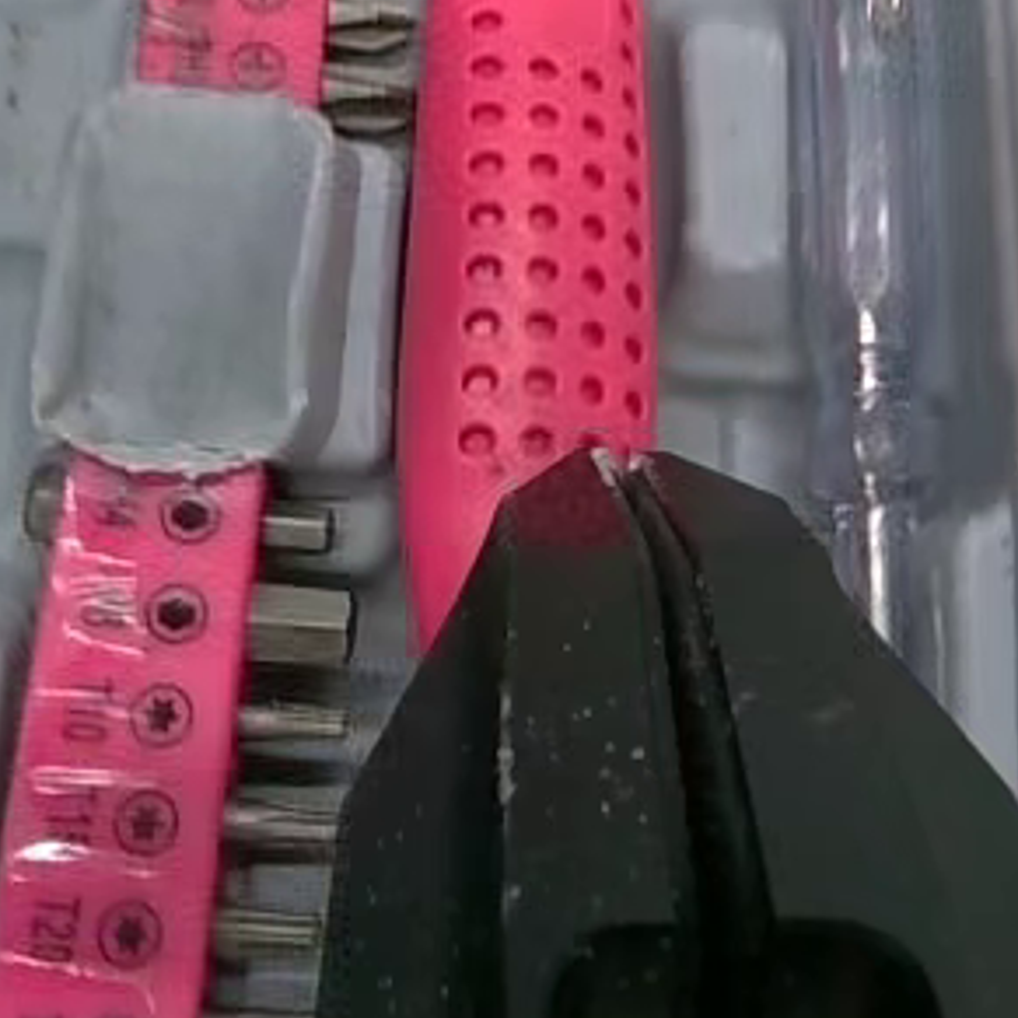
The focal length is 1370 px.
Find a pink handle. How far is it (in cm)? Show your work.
Position in the image: (536, 99)
Endpoints: (418, 143), (648, 143)
Apparent span = 648 - 418 = 230 px
Physical span ≈ 2.0 cm
Depth = focal length · physical span / apparent span = 1370 · 2.0 / 230 = 11.9 cm
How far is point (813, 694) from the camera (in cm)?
6.6
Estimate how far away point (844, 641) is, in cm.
7.0
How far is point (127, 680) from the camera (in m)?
0.102
